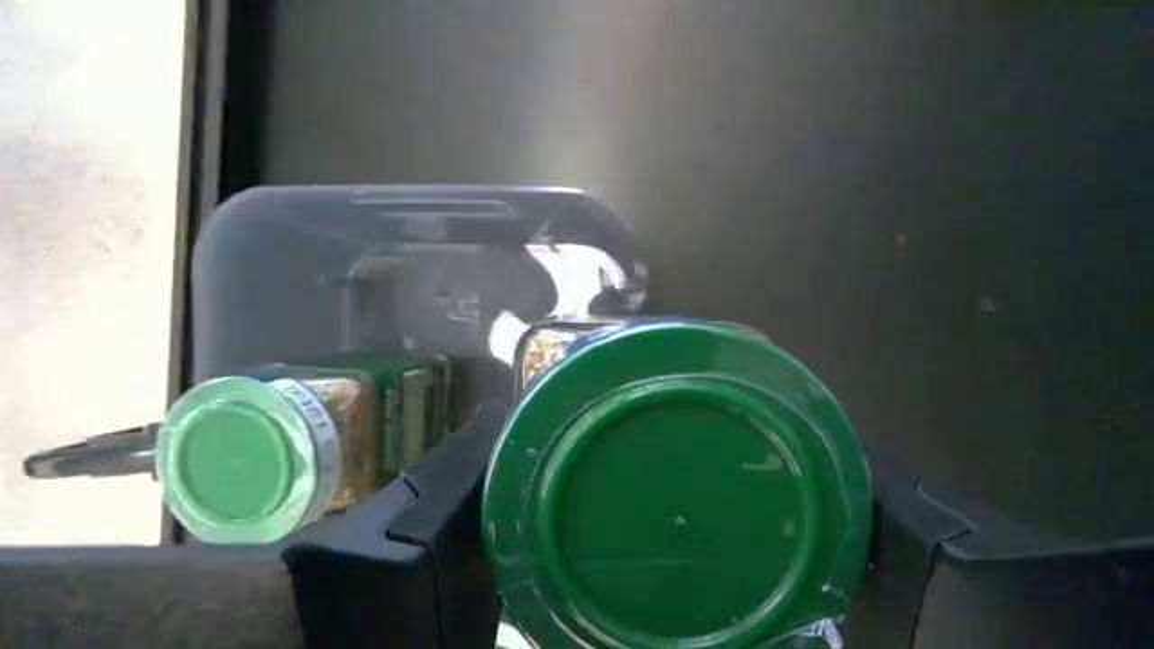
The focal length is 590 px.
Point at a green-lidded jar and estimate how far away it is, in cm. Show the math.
Position in the image: (677, 503)
Endpoints: (485, 484), (870, 484)
Size in the image = 870 − 485 = 385 px
Physical size ≈ 4.4 cm
Depth = focal length × physical size ÷ size in the image = 590 × 4.4 ÷ 385 = 6.7 cm
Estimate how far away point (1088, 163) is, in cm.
22.7
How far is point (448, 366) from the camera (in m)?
0.250
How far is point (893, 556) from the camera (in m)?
0.063
